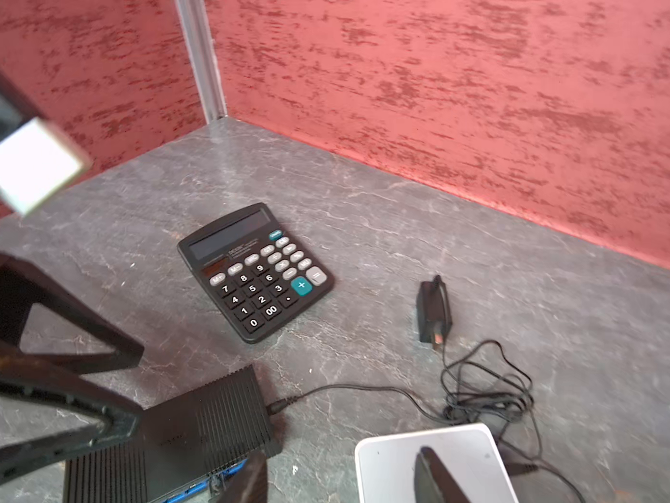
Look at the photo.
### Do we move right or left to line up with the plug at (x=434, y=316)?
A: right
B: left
A

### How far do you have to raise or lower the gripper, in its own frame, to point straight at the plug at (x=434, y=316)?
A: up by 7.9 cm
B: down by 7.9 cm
B

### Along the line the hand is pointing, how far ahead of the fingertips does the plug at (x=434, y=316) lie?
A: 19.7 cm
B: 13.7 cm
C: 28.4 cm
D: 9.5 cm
A

